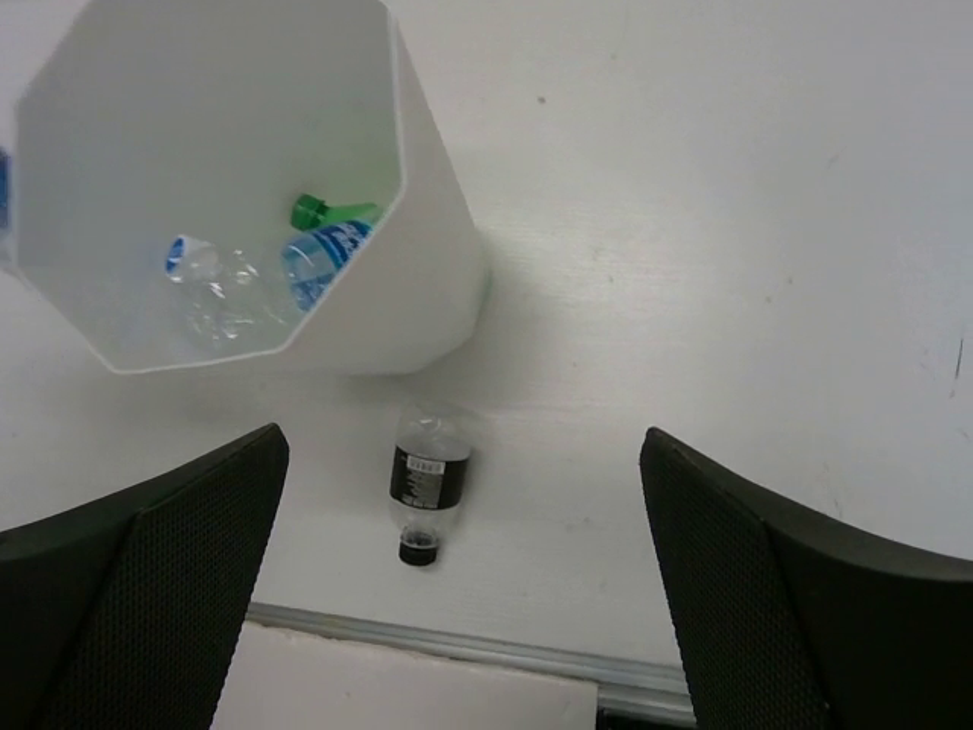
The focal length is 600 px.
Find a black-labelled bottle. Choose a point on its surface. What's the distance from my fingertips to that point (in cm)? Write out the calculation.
Where the fingertips would meet: at (461, 440), depth ≈ 14.9 cm
Black-labelled bottle: at (434, 452), depth ≈ 46.7 cm
Forward = object depth − fingertip depth = 46.7 − 14.9 = 31.8 cm
Right of the fingertips ≈ -3.5 cm
Down from the fingertips ≈ 4.5 cm
Distance = √(forward² + right² + down²) = √(31.8² + (-3.5)² + 4.5²) = 32.3 cm
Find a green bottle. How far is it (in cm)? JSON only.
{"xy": [312, 213], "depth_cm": 48.1}
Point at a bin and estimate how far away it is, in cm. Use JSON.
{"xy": [177, 117], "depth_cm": 35.6}
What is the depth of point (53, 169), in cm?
31.7
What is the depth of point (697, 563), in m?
0.110
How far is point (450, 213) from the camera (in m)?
0.350
